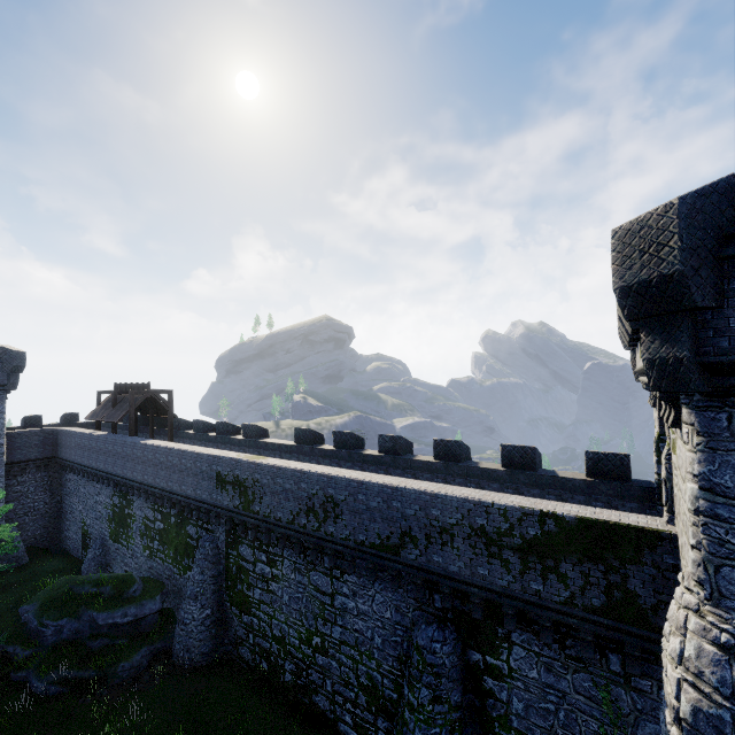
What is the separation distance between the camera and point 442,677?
37.7ft

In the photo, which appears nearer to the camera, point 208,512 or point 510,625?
point 510,625

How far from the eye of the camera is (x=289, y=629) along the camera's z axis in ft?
54.2

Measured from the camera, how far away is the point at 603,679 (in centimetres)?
973

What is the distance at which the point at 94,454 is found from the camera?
2812 centimetres

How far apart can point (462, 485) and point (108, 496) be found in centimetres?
2692

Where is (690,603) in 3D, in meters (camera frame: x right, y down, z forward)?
(5.91, 4.31, 6.72)

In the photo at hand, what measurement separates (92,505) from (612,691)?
34.8 m

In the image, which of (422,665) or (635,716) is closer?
(635,716)

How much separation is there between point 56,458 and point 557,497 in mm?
40524

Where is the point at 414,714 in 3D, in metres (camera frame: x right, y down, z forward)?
(1.46, 10.87, 11.50)

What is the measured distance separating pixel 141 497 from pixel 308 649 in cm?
1581

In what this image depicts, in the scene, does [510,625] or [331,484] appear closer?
[510,625]

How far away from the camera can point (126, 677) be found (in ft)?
56.9

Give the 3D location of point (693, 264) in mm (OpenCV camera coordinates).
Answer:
(5201, -1642, 5871)

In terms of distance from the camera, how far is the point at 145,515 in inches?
961

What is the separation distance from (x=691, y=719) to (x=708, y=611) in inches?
69.5

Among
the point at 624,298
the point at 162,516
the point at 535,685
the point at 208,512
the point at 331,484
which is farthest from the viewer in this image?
the point at 162,516

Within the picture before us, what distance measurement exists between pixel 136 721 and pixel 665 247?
24.0 m

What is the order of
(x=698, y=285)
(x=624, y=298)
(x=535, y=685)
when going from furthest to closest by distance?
1. (x=535, y=685)
2. (x=624, y=298)
3. (x=698, y=285)

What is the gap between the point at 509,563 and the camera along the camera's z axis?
10727mm

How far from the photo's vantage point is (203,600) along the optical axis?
18812 millimetres

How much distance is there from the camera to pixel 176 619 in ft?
67.9
